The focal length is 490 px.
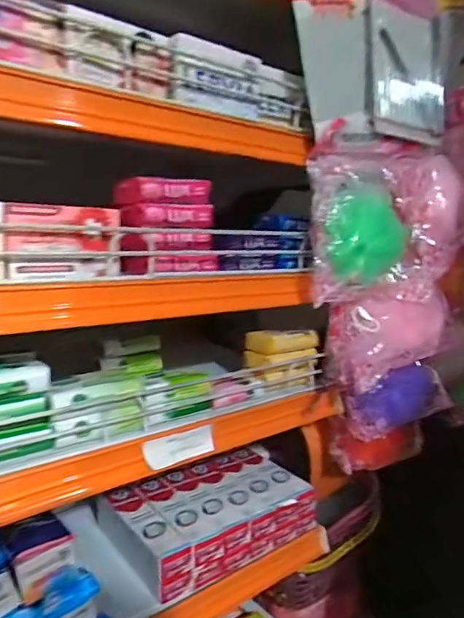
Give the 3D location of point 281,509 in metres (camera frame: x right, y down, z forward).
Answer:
(0.063, 0.251, 0.620)

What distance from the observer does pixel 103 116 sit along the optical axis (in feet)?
1.394

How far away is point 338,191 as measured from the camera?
1.736 feet

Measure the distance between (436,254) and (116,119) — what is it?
1.279 ft

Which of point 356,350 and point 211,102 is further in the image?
point 356,350

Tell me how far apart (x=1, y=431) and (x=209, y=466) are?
359 millimetres

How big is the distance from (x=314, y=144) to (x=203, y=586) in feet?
1.615

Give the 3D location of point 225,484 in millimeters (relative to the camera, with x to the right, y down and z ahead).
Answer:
(-8, 233, 656)

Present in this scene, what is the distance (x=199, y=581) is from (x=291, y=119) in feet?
1.678

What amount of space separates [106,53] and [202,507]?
498 mm

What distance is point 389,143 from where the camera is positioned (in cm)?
54.8

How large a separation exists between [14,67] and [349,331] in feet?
1.366

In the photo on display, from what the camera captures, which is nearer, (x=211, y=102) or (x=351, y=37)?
(x=211, y=102)

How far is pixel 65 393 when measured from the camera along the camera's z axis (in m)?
0.435

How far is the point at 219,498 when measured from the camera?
24.56 inches

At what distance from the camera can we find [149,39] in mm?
406

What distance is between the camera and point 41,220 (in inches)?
14.81

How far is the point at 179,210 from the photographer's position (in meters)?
0.468

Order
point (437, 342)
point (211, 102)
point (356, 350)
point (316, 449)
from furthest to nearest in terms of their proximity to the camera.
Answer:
point (316, 449) > point (437, 342) > point (356, 350) > point (211, 102)

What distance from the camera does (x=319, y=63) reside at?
60.5cm

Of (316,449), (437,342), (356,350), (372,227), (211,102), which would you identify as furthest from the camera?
(316,449)

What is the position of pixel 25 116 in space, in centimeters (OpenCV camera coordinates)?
(-16.3, -15.2, 38.9)

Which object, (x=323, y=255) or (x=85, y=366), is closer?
(x=323, y=255)
